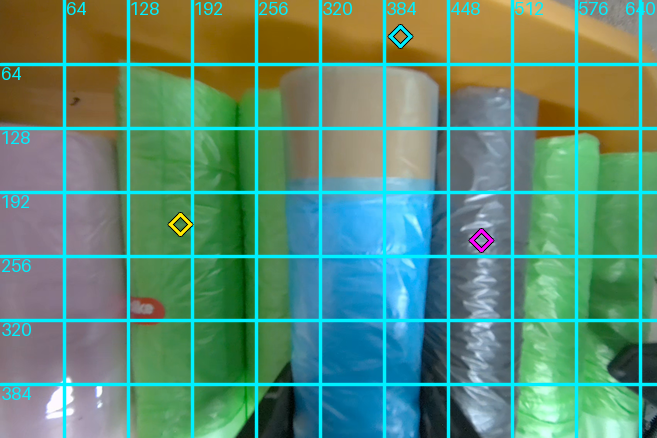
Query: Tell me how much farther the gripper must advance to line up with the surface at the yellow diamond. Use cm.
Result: Still 1.7 centimeters.
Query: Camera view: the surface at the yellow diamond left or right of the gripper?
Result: Left.
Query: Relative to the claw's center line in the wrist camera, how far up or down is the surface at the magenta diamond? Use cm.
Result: I'd say 4.5 centimeters up.
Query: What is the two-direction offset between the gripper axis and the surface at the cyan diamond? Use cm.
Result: The offset is 1.6 centimeters right and 10.3 centimeters up.
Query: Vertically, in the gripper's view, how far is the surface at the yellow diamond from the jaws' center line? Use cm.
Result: 4.8 centimeters up in the wrist view.
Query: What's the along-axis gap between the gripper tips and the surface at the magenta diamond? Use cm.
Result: 1.1 centimeters more.
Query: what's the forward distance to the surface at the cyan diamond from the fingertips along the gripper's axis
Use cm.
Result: The surface at the cyan diamond is 5.4 centimeters ahead.
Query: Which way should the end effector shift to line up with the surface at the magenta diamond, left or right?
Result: It's right for the surface at the magenta diamond.
